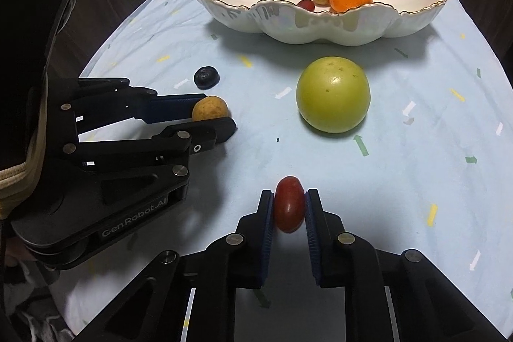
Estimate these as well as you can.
With only leftward moves allowed in the camera's view, which of the green apple or the blueberry should be moved to close the gap between them? Return JSON.
Answer:
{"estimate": "the green apple"}
If this scene were split into depth-ordered layers for compositing, would the layer for the green apple sit below the layer for the blueberry? Return JSON.
Answer:
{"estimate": "no"}
If we keep only the pixel columns to the left of the green apple's center, is the blueberry's center kept? Return JSON.
Answer:
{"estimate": "yes"}
Would the green apple fit inside a box that only just holds the blueberry? Return JSON.
Answer:
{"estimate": "no"}
If the blueberry were set centered on the green apple, would some of the green apple still show around it when seen from above? Return JSON.
Answer:
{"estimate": "yes"}
Sweeping sideways from the photo's centre, which direction gets you to the pale blue cloth near (385, 193) before you hit the edge, right or left? Return JSON.
Answer:
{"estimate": "right"}
